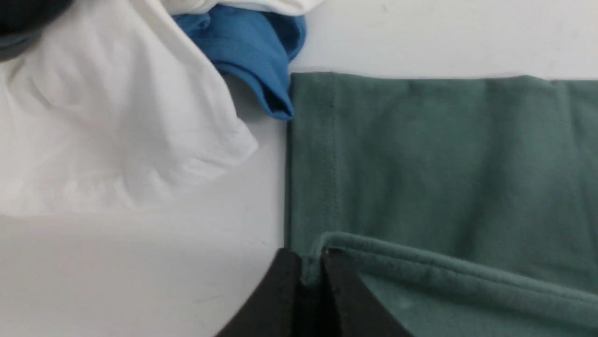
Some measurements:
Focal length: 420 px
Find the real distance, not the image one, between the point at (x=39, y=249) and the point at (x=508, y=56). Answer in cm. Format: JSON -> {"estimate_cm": 27.3}
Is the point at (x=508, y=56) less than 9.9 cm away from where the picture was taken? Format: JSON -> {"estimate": false}
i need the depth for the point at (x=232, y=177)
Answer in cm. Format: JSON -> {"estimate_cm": 22.2}
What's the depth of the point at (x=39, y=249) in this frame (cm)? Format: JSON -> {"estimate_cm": 21.0}
